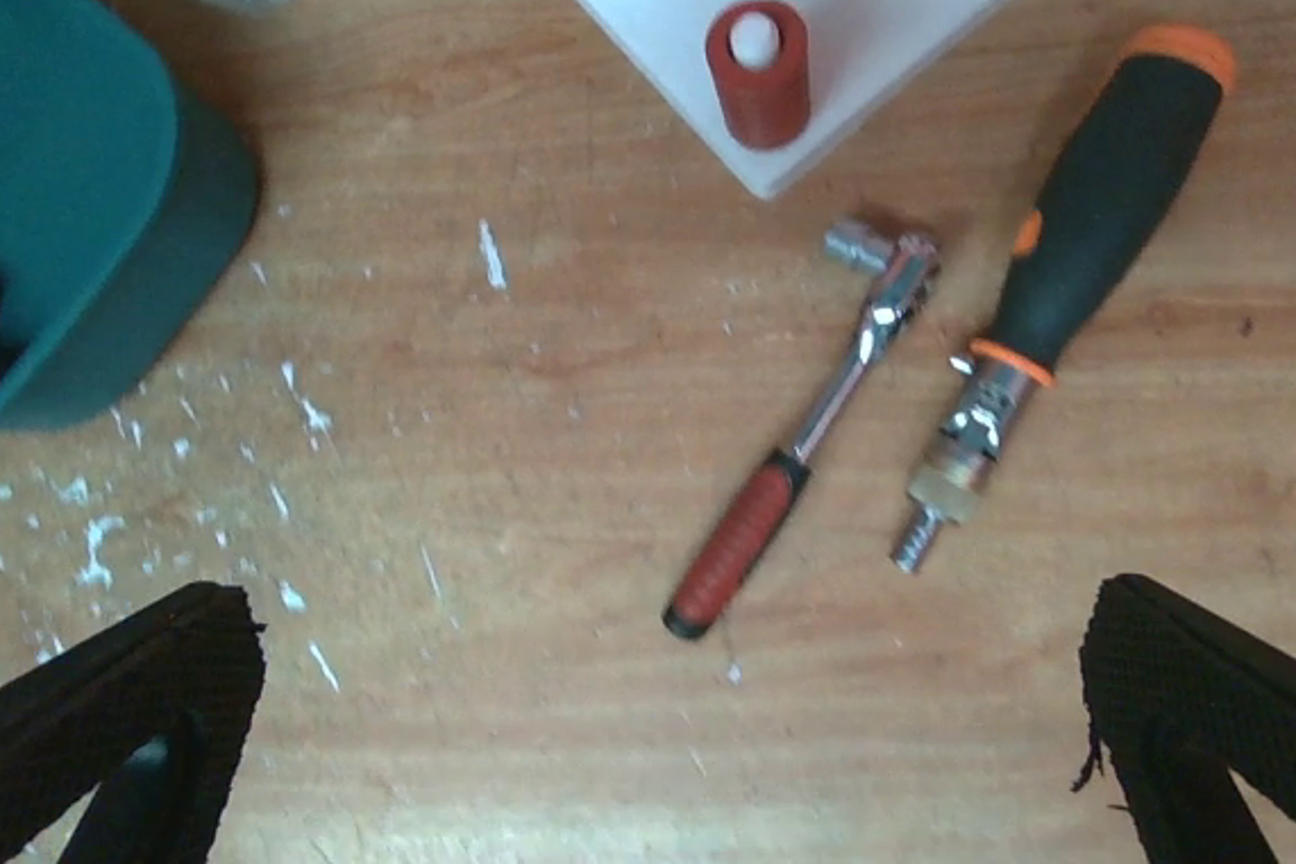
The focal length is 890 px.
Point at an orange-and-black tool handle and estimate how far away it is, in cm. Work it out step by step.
Location: (1120, 171)
Endpoints: (1008, 362), (1203, 29)
Size in the image = √((1203 − 1008)² + (362 − 29)²) = 386 px
Real size ≈ 11.6 cm
Distance from the camera = focal length × real size / size in the image = 890 × 11.6 / 386 = 26.7 cm
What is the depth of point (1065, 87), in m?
0.303
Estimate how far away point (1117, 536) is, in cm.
27.5
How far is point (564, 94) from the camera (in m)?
0.336
